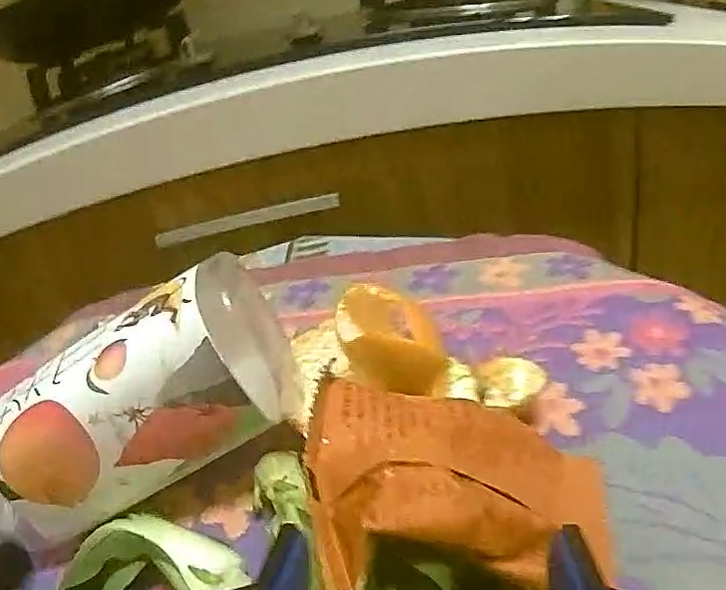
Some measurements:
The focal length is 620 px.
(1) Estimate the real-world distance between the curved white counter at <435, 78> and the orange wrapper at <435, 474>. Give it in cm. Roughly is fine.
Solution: It's about 31 centimeters.
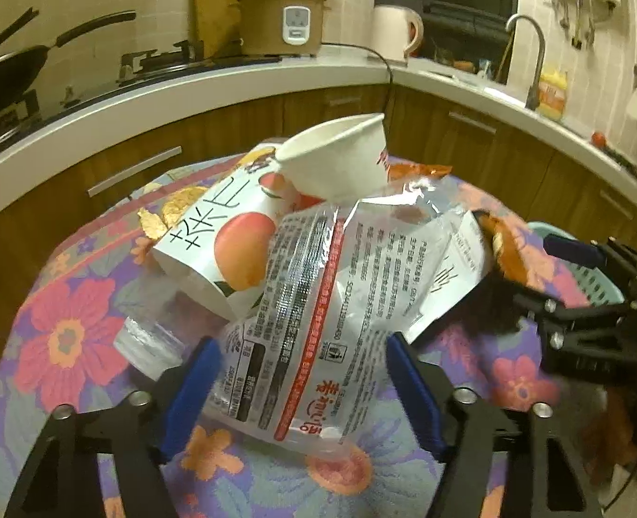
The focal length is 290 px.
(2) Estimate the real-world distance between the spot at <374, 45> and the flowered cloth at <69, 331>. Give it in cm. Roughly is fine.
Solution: It's about 114 centimeters.
